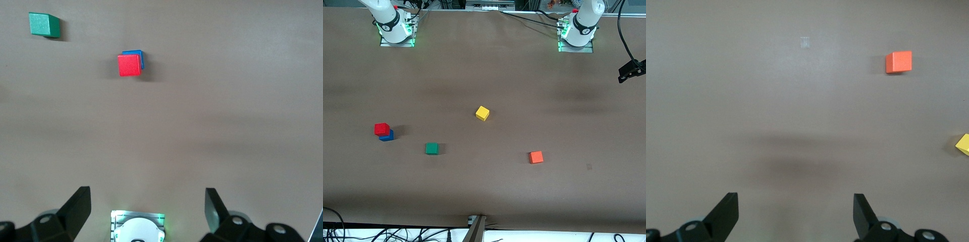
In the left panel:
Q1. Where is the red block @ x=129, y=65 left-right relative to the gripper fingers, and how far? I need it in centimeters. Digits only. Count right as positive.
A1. -7

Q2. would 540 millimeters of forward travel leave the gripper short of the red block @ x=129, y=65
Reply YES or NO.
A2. NO

